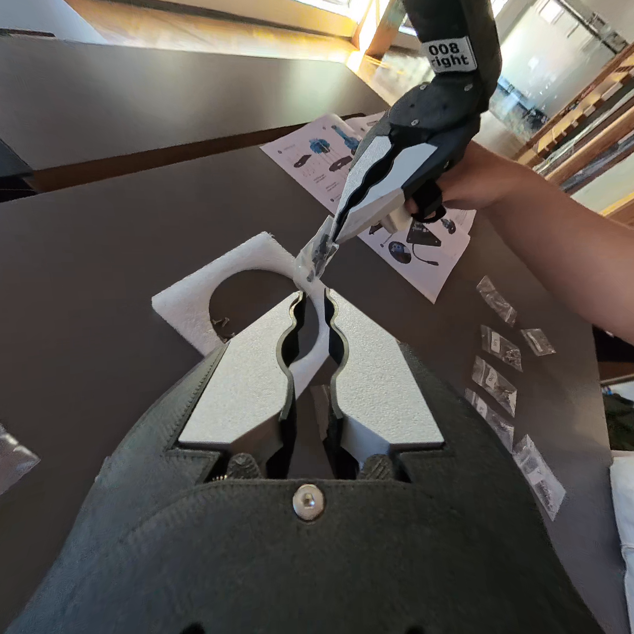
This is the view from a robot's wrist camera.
At what distance from the camera does the point at (367, 5) appear? Roughly is fine. 4.39 m.
How far off is the point at (367, 5) from the point at (227, 228)? Roughly is fine. 6.60 m.
please estimate depth for the point at (190, 163)
Roughly is fine. 0.26 m.
Which is nearer to us in this shot, the point at (0, 376) or the point at (65, 89)? The point at (0, 376).
The point at (403, 253) vs the point at (227, 228): is the first one nearer the camera? No.
Camera-to-point at (632, 145) range? Roughly is fine. 3.89 m.
Measure how far the point at (632, 145) and the point at (190, 163) are from each other. Roughly is fine. 6.42 m.
